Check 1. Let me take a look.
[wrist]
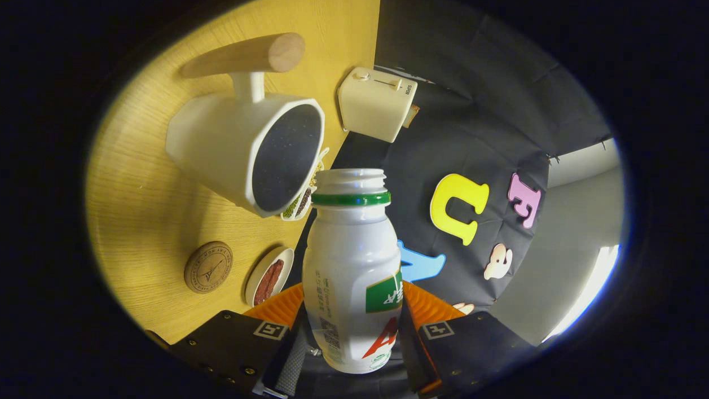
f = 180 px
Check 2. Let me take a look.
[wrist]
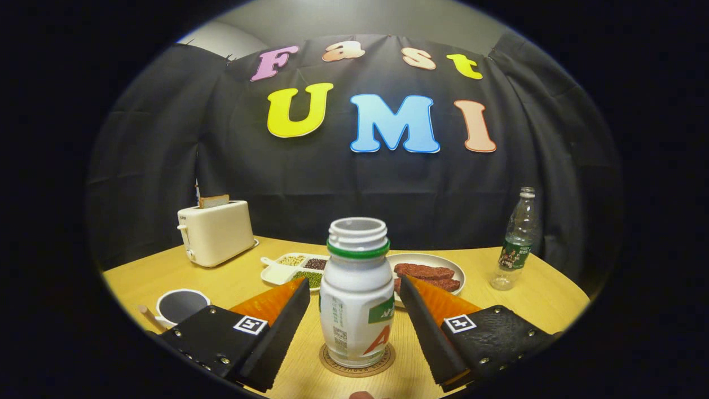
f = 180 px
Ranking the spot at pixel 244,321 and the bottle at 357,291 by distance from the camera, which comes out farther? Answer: It's the bottle at 357,291.
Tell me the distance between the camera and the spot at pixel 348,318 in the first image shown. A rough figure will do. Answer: Maybe 8 cm.
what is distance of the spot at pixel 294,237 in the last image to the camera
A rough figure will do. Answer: Its depth is about 73 cm.
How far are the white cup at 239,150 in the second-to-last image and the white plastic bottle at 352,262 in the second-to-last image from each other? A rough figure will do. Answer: Roughly 8 cm in a straight line.
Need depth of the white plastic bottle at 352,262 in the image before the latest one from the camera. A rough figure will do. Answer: The camera is 8 cm from the white plastic bottle at 352,262 in the image before the latest one.
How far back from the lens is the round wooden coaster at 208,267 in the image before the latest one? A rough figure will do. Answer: The camera is 17 cm from the round wooden coaster at 208,267 in the image before the latest one.
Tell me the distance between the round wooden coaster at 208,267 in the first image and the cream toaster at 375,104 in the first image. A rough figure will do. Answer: Looks like 45 cm.
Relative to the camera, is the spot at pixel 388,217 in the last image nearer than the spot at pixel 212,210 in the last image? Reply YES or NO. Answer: NO
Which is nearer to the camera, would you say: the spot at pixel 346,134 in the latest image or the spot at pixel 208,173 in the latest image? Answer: The spot at pixel 346,134 in the latest image is in front.
